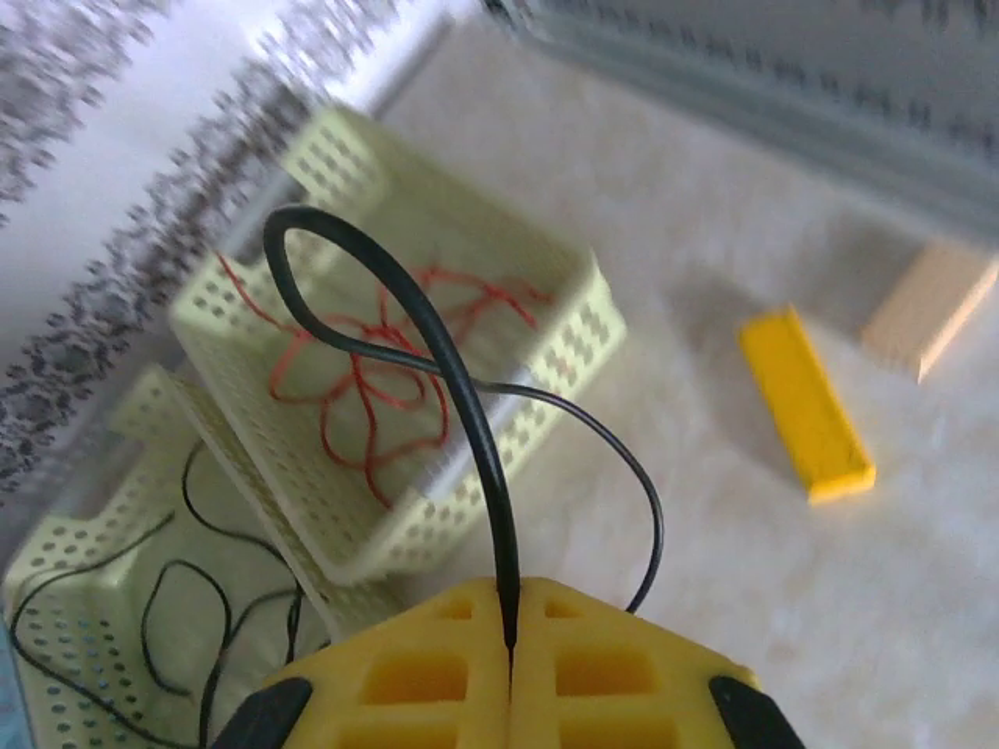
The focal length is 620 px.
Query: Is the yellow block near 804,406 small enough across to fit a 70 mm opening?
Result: yes
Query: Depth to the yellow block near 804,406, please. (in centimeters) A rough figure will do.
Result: 29 cm
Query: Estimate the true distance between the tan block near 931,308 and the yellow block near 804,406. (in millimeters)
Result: 71 mm
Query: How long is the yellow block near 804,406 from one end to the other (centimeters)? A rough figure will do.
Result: 10 cm
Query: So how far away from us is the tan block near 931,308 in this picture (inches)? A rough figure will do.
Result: 11 in
